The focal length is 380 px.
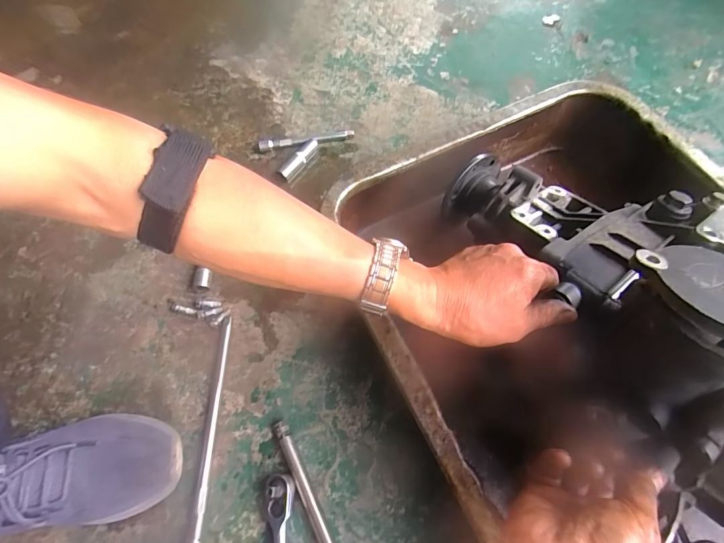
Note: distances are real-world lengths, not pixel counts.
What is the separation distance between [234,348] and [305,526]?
0.211 meters

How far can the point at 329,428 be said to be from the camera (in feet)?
1.391

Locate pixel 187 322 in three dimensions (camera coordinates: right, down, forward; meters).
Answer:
(-0.225, 0.065, 0.490)

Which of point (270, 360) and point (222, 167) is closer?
point (222, 167)

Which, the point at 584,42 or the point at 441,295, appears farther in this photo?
the point at 584,42

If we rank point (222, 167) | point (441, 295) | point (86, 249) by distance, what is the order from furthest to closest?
point (86, 249) → point (441, 295) → point (222, 167)

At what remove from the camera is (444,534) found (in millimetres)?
381

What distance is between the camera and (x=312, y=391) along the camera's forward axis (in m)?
0.443

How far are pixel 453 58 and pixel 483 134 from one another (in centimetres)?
28.9

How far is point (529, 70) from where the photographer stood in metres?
0.656

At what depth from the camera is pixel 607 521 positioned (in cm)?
21.5

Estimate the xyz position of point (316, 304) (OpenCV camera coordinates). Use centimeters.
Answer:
(-5.9, 4.2, 49.4)

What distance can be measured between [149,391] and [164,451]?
91 millimetres

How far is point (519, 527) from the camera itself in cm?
22.9

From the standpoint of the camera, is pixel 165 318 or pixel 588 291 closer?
pixel 588 291

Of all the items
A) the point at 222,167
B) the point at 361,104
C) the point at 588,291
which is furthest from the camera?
the point at 361,104

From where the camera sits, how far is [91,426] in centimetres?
40.8

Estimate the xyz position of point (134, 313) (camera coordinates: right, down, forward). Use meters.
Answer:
(-0.298, 0.055, 0.497)

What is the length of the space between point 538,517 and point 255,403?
0.310 metres

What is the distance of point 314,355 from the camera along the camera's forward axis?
0.464 m

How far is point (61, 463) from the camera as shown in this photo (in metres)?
0.368

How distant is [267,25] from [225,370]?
2.250ft

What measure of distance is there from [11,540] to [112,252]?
13.27 inches
